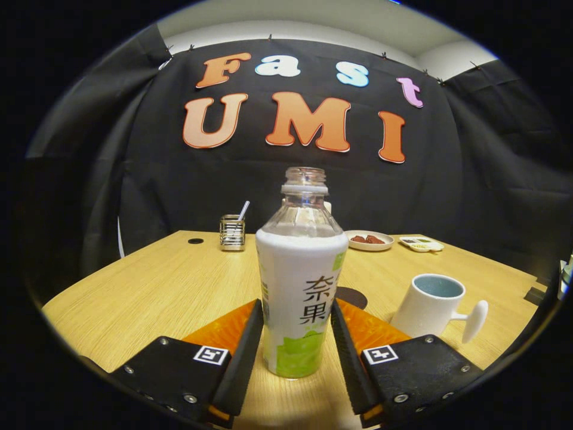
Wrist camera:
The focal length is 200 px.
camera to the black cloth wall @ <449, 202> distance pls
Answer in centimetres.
Roughly 83.9 cm from the viewpoint.

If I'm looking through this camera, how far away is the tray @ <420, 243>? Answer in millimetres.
It's 571 mm away.

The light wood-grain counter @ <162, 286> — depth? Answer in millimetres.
Around 281 mm.

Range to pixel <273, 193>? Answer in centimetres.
The depth is 74.8 cm.

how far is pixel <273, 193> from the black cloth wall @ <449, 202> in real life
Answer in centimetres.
Looks like 98.4 cm.

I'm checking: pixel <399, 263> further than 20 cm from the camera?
Yes

